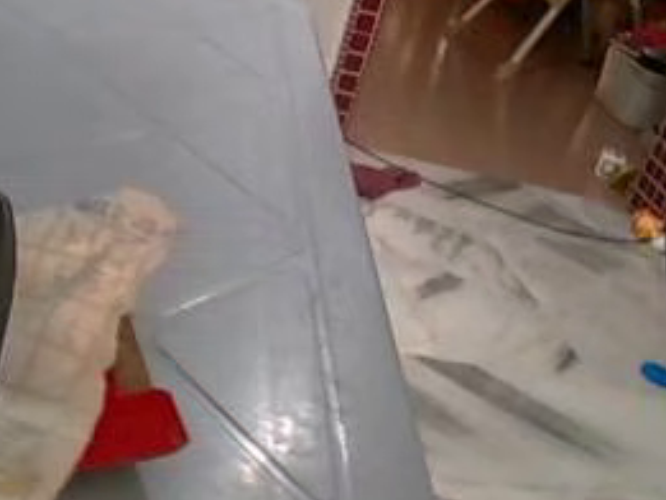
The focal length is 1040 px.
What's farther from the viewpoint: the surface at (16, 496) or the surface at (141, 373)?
The surface at (141, 373).

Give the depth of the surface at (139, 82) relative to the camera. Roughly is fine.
54 cm.

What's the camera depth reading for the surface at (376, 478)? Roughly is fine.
31 cm.

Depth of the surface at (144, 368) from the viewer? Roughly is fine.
30 cm.

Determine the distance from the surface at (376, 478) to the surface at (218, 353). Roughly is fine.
7 cm.

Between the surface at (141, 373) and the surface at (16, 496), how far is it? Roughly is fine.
6 cm.

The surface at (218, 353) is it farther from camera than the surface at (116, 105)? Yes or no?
No.

